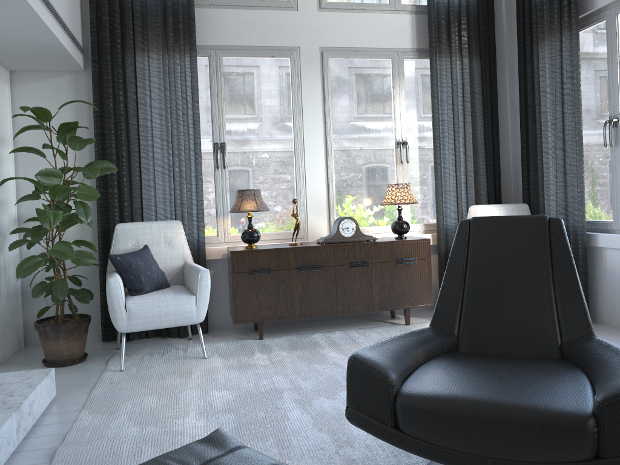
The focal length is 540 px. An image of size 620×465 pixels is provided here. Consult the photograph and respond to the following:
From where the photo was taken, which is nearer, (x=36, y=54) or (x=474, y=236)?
(x=474, y=236)

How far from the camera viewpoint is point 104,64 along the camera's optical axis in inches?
144

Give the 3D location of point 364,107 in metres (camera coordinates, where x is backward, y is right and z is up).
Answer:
(-4.21, 0.43, 0.81)

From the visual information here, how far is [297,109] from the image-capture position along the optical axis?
4.07 metres

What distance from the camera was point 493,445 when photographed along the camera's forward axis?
4.56 ft

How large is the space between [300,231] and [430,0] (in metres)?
2.05

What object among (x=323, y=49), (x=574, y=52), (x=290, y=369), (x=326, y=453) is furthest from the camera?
(x=323, y=49)

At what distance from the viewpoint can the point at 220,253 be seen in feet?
12.8

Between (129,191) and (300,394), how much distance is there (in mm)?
1979

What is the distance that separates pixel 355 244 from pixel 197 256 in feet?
3.69

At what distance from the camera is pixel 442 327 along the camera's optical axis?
6.45 feet

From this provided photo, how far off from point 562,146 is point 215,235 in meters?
2.53

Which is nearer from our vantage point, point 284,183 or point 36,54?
point 36,54

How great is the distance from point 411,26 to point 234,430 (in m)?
3.34

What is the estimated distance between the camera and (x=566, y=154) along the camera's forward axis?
3.72 meters

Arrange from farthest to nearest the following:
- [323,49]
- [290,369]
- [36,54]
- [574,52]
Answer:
[323,49]
[574,52]
[36,54]
[290,369]

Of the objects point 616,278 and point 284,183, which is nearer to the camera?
point 616,278

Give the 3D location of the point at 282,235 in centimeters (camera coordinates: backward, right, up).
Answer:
(-405, -21, -19)

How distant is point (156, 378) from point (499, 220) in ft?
6.38

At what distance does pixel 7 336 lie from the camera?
3389 millimetres

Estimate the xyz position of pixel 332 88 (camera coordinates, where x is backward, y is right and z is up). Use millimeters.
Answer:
(-4152, 171, 946)

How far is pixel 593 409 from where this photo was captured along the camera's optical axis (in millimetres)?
1326

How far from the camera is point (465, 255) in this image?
2.03 meters
